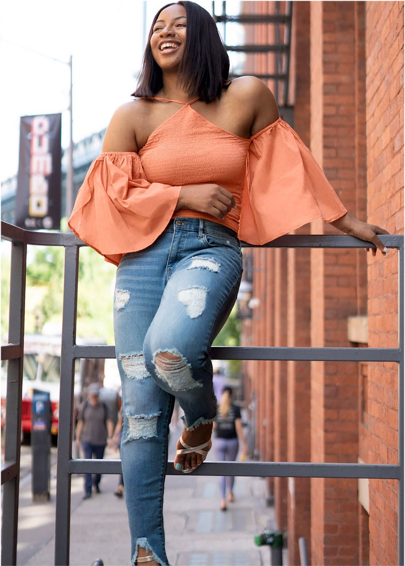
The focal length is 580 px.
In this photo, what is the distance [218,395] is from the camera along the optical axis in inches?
474

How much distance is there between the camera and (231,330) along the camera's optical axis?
148ft

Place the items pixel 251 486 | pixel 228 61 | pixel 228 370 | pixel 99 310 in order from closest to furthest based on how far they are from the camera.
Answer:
pixel 228 61 → pixel 251 486 → pixel 99 310 → pixel 228 370

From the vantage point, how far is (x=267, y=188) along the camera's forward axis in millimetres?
2174

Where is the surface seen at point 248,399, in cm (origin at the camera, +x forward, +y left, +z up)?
(2534, -203, -514)

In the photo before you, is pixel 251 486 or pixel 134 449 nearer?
pixel 134 449

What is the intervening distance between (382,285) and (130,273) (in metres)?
1.74

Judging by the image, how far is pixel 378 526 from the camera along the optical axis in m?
3.10

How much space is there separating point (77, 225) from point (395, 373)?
1733mm

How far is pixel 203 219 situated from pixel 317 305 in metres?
3.80

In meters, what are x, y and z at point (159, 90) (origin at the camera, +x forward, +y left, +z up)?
(2.19, 0.16, 0.73)

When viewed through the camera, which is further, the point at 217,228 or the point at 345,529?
the point at 345,529

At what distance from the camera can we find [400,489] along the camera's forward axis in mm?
2045

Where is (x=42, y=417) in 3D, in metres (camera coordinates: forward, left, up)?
(9.97, 2.78, -2.32)

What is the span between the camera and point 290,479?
289 inches

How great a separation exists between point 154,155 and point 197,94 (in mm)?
289

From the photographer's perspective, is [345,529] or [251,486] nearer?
[345,529]

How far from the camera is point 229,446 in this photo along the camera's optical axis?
31.8 ft

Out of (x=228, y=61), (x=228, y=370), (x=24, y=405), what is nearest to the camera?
(x=228, y=61)

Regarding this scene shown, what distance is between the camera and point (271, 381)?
1106cm

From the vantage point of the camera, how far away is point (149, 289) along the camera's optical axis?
1952mm

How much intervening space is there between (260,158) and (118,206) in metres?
0.57

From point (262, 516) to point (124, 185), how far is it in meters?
8.35
